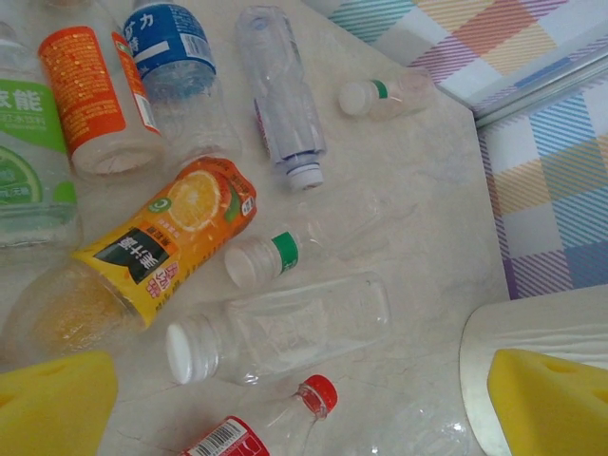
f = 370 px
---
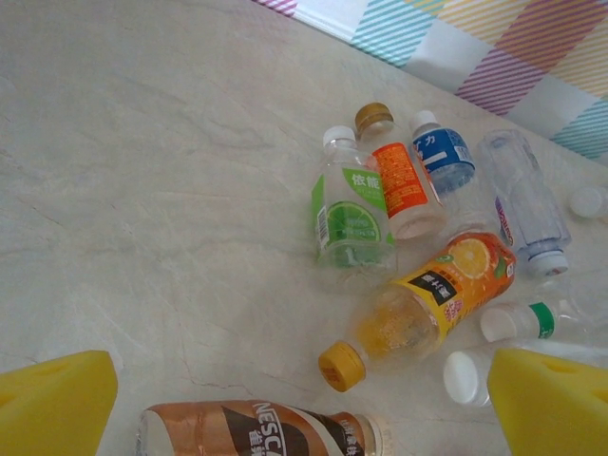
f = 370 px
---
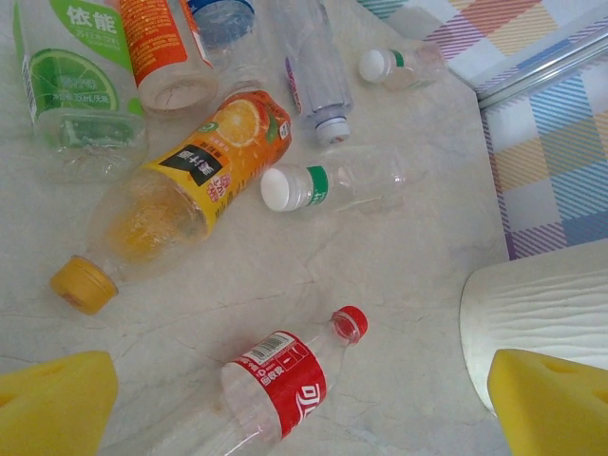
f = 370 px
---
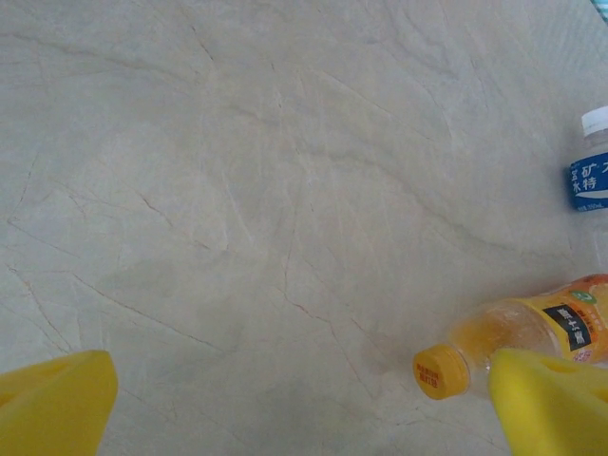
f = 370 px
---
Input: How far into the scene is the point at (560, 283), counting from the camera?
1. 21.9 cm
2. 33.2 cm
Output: 2. 33.2 cm
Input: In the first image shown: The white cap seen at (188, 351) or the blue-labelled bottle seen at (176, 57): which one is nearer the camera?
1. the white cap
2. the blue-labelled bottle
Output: 1. the white cap
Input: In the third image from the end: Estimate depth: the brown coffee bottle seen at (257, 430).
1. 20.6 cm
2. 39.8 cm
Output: 1. 20.6 cm
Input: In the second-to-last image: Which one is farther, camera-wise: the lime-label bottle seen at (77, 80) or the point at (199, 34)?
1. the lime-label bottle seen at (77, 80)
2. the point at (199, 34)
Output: 2. the point at (199, 34)
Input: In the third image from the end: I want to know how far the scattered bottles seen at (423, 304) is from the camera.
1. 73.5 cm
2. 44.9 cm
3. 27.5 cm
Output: 3. 27.5 cm
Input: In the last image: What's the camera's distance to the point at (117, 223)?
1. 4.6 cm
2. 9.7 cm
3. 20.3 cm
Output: 3. 20.3 cm
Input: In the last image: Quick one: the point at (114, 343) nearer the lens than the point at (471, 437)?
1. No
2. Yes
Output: 2. Yes
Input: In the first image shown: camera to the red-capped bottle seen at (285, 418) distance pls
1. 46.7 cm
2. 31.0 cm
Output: 2. 31.0 cm
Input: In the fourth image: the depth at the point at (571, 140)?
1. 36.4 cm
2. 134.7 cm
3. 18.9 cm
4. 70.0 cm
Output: 1. 36.4 cm
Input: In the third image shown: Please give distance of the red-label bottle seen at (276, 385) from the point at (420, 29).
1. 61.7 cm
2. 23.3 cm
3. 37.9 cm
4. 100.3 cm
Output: 1. 61.7 cm
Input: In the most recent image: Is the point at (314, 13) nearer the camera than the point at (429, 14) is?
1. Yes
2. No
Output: 1. Yes
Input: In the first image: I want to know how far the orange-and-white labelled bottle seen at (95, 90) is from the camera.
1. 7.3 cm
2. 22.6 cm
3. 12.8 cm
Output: 2. 22.6 cm
